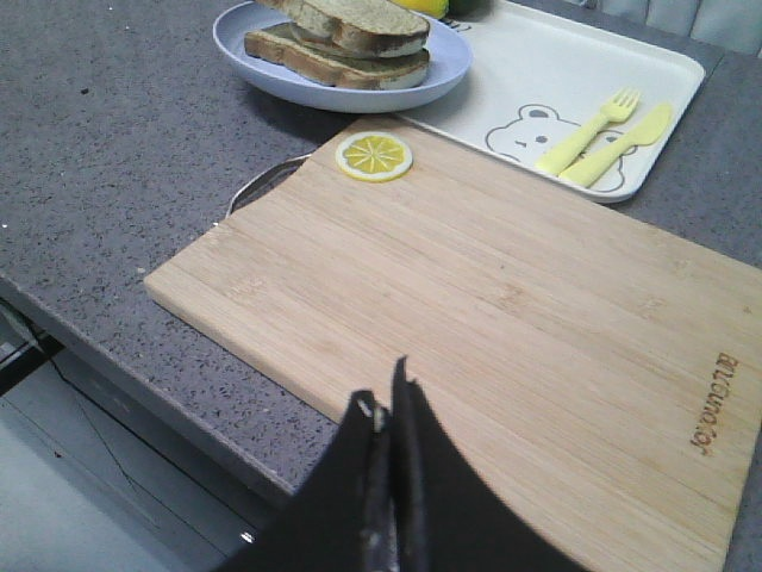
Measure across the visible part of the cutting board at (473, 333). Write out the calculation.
Physical span ≈ 32.7 cm
Endpoints: (218, 225), (752, 452)
Span in the image = √((752 − 218)² + (452 − 225)²) = 580 px
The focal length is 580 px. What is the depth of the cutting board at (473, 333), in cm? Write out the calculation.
Distance from the camera = focal length × physical span ÷ span in the image = 580 × 32.7 ÷ 580 = 32.7 cm
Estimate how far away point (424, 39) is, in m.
0.497
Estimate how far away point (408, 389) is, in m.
0.113
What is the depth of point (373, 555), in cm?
6.6
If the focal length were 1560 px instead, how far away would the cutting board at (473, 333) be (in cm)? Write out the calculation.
Distance from the camera = focal length × physical span ÷ span in the image = 1560 × 32.7 ÷ 580 = 88.0 cm
